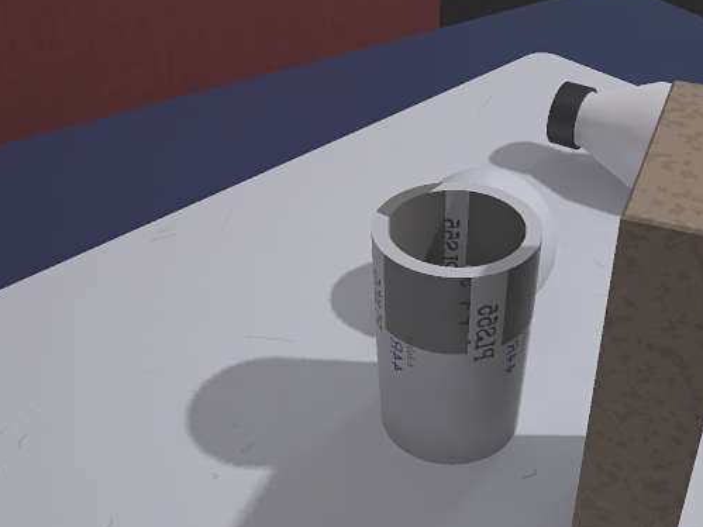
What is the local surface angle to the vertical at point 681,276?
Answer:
around 0°
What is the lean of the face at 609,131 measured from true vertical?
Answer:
around 19°
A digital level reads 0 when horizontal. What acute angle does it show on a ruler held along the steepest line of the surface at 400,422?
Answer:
around 88°
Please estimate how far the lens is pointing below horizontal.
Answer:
around 36°
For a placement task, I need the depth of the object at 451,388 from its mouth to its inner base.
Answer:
around 7.5 centimeters
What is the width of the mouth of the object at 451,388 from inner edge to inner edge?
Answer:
around 4.2 centimeters
